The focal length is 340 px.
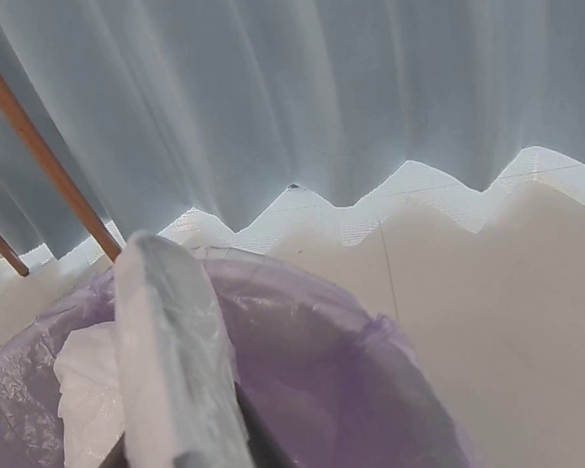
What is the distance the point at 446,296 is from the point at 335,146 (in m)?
0.22

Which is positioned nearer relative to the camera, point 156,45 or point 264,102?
point 156,45

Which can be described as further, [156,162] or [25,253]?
[25,253]

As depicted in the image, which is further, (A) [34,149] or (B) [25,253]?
(B) [25,253]

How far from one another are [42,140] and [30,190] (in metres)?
0.21

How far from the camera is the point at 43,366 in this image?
141 mm

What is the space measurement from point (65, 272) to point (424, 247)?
0.64 metres

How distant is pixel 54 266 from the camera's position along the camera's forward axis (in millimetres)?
599

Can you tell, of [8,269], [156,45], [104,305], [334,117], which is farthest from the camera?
[8,269]

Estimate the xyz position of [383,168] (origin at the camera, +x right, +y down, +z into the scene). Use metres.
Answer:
(0.128, -0.090, 0.475)

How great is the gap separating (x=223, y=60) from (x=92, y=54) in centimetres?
20.4

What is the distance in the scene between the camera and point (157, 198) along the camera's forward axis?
54.7 cm

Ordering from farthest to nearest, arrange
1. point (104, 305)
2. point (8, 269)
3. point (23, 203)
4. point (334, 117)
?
1. point (8, 269)
2. point (23, 203)
3. point (334, 117)
4. point (104, 305)

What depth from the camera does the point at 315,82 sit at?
1.263 ft

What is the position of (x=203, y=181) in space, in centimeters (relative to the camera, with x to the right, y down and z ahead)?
(-12.9, -7.8, 47.6)

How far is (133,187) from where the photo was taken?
0.51 metres

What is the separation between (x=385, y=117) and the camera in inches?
17.19

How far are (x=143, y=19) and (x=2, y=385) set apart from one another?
1.221 feet

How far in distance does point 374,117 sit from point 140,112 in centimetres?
35.0

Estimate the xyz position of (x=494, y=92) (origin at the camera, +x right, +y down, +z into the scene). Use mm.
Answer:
(248, -160, 370)

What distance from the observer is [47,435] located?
0.12 meters

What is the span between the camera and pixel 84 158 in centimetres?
43.4

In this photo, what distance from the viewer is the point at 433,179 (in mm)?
528
